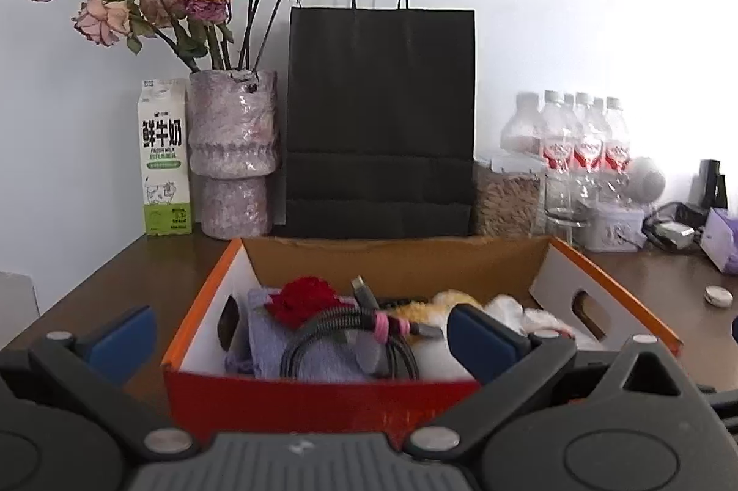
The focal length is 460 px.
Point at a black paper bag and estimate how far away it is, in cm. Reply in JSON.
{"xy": [378, 123], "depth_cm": 60.4}
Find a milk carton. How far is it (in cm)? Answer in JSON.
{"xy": [164, 160], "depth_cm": 65.8}
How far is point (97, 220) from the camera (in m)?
0.80
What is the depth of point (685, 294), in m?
0.41
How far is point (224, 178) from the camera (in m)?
0.63
